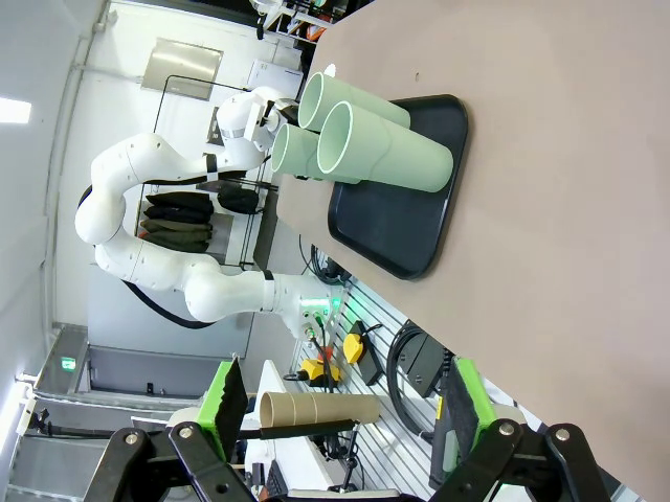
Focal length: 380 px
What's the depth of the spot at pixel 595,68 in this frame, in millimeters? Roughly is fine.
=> 278 mm
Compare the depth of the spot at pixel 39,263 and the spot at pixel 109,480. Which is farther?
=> The spot at pixel 39,263
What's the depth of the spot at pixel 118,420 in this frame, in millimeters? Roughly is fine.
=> 2957 mm
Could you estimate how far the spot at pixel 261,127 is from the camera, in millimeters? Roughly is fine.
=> 722 mm
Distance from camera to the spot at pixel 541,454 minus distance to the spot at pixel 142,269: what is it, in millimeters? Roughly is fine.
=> -753 mm
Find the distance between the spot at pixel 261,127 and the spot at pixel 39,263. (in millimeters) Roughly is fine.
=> 4128 mm
